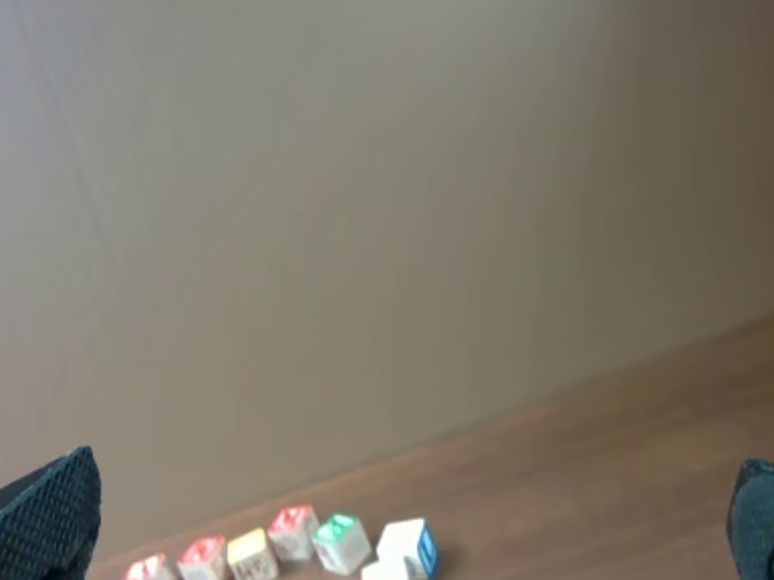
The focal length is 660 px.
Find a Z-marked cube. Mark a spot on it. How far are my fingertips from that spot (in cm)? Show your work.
Where the fingertips would meet: pixel (413, 489), depth ≈ 9.5 cm
Z-marked cube: pixel (343, 544), depth ≈ 49.1 cm
Ahead = object depth - fingertip depth = 49.1 - 9.5 = 39.6 cm
Right of the fingertips ≈ -5.4 cm
Down from the fingertips ≈ 18.8 cm
Total distance = √(ahead² + right² + down²) = √(39.6² + (-5.4)² + 18.8²) = 44.2 cm
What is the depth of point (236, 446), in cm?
64.5
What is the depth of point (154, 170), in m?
0.591
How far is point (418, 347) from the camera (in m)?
0.637
